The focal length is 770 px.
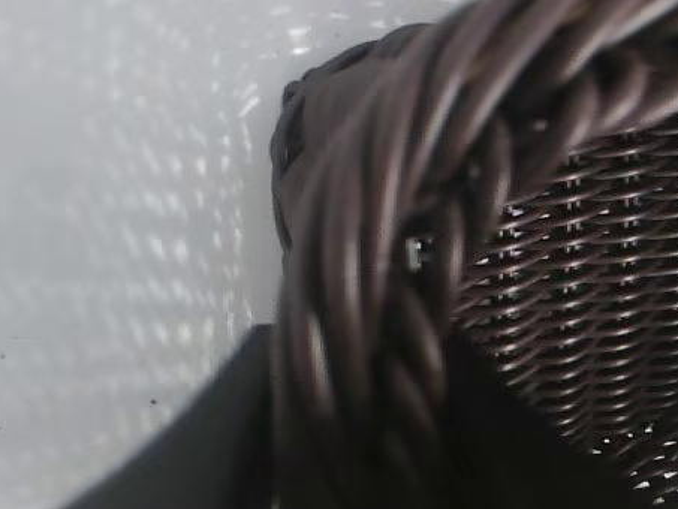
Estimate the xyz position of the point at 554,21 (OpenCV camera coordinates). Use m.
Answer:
(0.019, -0.021, 0.066)

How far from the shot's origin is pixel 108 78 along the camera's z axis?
140 millimetres

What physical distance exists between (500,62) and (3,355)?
12.2cm

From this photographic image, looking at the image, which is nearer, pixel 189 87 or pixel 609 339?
pixel 189 87

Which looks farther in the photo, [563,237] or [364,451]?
[563,237]

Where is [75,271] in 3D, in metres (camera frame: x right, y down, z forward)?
(-0.051, 0.003, 0.151)

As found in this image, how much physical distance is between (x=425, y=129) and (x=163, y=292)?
104 mm

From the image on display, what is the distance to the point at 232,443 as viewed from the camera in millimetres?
85

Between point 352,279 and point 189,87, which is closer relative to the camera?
point 352,279

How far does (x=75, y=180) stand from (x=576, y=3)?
0.10 meters

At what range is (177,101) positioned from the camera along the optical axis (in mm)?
146

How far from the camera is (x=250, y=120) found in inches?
6.04

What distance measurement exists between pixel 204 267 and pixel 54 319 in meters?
0.03

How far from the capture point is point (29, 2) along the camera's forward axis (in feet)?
0.43

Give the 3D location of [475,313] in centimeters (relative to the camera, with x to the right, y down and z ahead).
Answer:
(3.1, 1.3, 17.7)

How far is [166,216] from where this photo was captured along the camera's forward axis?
0.506ft

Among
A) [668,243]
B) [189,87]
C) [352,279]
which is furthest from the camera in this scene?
[668,243]

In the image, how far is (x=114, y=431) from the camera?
16.8cm

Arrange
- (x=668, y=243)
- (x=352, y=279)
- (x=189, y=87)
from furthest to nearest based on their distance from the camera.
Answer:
1. (x=668, y=243)
2. (x=189, y=87)
3. (x=352, y=279)

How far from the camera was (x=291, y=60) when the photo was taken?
0.15m

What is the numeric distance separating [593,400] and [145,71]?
13.9 centimetres

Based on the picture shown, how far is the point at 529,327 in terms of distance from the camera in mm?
185

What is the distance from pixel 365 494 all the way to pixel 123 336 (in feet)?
0.31
